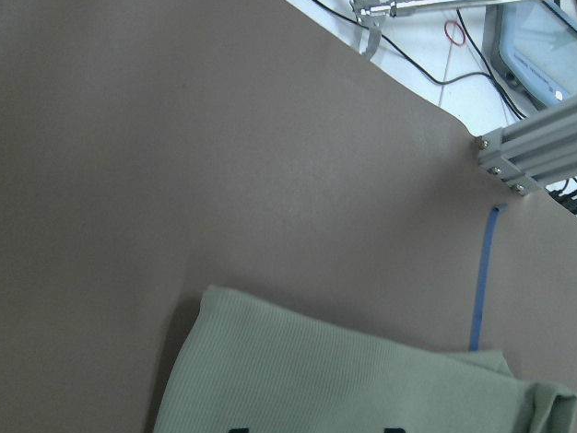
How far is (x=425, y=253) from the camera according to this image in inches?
13.05

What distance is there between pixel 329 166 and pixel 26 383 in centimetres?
21.8

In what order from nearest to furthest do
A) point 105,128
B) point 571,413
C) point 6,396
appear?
point 6,396
point 105,128
point 571,413

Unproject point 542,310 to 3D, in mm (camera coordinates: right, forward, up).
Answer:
(230, 387, -86)

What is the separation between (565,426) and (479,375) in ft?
0.269

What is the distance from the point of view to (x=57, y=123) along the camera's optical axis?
22.4cm

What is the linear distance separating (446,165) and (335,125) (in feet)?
0.377

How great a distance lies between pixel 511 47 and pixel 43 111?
2.067 ft

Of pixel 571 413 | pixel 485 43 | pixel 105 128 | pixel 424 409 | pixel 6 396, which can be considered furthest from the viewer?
pixel 485 43

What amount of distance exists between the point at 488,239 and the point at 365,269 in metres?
0.142

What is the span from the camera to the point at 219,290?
0.787ft

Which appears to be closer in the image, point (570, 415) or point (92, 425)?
point (92, 425)

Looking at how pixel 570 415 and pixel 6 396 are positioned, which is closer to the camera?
pixel 6 396

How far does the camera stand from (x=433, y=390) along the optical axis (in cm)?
30.2

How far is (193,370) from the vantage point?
227 mm

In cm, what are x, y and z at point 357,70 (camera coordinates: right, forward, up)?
(5.5, 34.4, 11.7)

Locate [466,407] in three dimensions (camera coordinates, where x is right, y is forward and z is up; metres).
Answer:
(0.130, 0.312, -0.140)

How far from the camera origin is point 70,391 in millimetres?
198

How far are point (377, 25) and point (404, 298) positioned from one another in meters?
0.360

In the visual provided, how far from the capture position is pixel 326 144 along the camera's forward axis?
0.310 meters

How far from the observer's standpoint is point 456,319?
0.332 meters

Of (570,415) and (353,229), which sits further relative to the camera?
(570,415)

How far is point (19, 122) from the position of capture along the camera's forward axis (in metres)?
0.215
